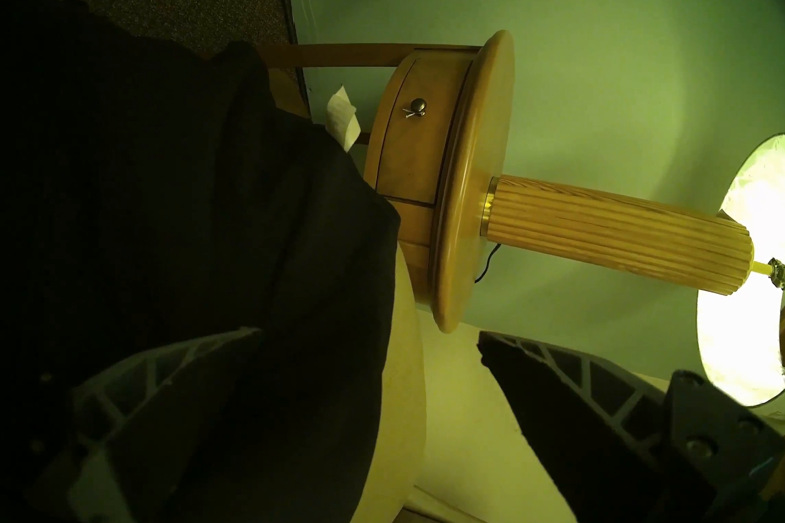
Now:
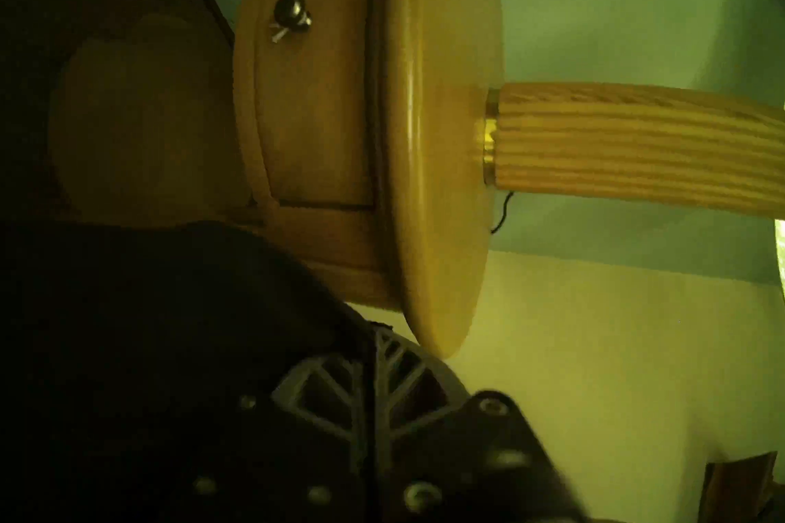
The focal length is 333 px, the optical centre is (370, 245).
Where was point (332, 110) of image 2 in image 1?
[425, 156]
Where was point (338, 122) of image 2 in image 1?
[427, 161]
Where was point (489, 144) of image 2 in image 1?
[487, 208]
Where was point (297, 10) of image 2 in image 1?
[422, 107]
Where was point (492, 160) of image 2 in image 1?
[487, 218]
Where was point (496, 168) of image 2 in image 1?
[489, 223]
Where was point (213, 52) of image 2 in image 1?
[298, 107]
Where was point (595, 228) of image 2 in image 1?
[554, 315]
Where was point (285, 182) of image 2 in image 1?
[386, 186]
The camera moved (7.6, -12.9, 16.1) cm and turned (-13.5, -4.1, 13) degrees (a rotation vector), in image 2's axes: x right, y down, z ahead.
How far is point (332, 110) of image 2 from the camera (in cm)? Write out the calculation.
In image 1: (425, 156)
Lens distortion: small
Corrected for the turn = (425, 156) rotated by (13.5, 4.1, -13) degrees = (423, 48)
Parallax in x = 423 − 332 = 91 px
Pixels from centre = 423 − 370 = 53 px
Depth = (focal length × move right − pixels from centre × move ahead) ÷ parallax = (333 × 7.6 − 53 × 16.1) ÷ 91 = (2530.8 − 853.3) ÷ 91 = 1677.5 ÷ 91 = 18.4 cm
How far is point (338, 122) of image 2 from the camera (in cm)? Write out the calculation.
In image 1: (427, 161)
Lens distortion: small
Corrected for the turn = (427, 161) rotated by (13.5, 4.1, -13) degrees = (426, 54)
Parallax in x = 426 − 338 = 88 px
Pixels from centre = 426 − 370 = 56 px
Depth = (focal length × move right − pixels from centre × move ahead) ÷ parallax = (333 × 7.6 − 56 × 16.1) ÷ 88 = (2530.8 − 901.6) ÷ 88 = 1629.2 ÷ 88 = 18.5 cm
